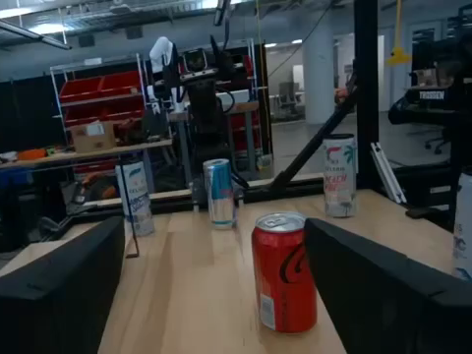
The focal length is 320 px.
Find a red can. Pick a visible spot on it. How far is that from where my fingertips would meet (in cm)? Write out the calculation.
Where the fingertips would meet: at (223, 235), depth ≈ 11.0 cm
Red can: at (284, 281), depth ≈ 31.8 cm
Ahead = object depth - fingertip depth = 31.8 - 11.0 = 20.8 cm
Right of the fingertips ≈ 8.1 cm
Down from the fingertips ≈ 8.3 cm
Straight-line distance = sqrt(ahead^2 + right^2 + down^2) = sqrt(20.8^2 + 8.1^2 + 8.3^2) = 23.8 cm
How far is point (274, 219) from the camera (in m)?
0.324
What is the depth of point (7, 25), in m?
3.958
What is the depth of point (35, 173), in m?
3.258
